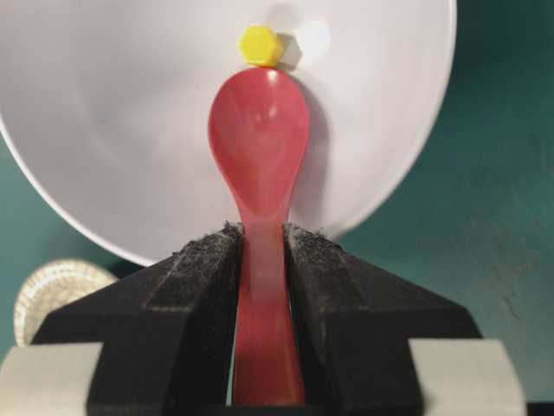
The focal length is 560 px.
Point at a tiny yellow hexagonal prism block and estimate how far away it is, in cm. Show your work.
Position in the image: (260, 45)
Edges: (239, 44), (284, 48)
Apparent size = √((284 - 239)² + (48 - 44)²) = 45 px
Real size ≈ 1.8 cm
Distance = focal length · real size / apparent size = 560 · 1.8 / 45 = 22.4 cm
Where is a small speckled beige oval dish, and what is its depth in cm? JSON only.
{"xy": [52, 289], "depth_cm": 24.8}
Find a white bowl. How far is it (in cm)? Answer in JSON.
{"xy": [113, 131], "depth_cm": 22.4}
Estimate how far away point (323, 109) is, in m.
0.217
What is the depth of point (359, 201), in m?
0.180
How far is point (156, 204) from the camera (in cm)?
21.3
